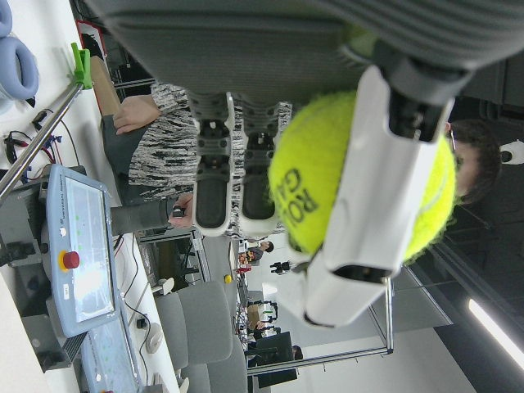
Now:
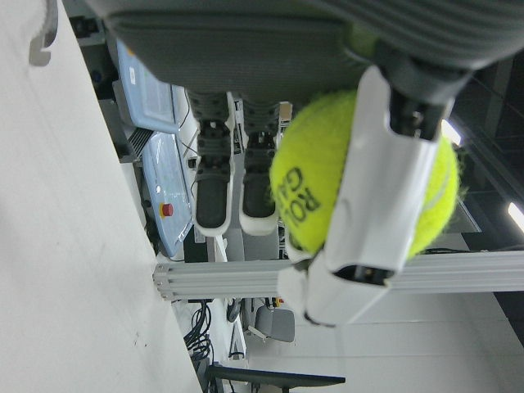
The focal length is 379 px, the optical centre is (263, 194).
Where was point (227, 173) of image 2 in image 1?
moved
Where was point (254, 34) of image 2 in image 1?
on the gripper
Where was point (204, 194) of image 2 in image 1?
moved
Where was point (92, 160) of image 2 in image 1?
out of view
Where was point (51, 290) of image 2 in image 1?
out of view
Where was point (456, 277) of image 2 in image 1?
out of view
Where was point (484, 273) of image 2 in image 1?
out of view
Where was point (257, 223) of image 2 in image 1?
moved
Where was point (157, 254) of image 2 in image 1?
out of view
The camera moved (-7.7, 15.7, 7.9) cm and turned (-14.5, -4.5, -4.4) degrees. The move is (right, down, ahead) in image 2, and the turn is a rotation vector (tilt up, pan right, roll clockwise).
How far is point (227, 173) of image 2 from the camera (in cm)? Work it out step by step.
In image 1: it moved, so can't triangulate
Estimated depth ≈ 18.8 cm
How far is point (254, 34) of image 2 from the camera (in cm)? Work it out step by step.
In image 1: it moves with the camera, so can't triangulate
Estimated depth ≈ 8.2 cm
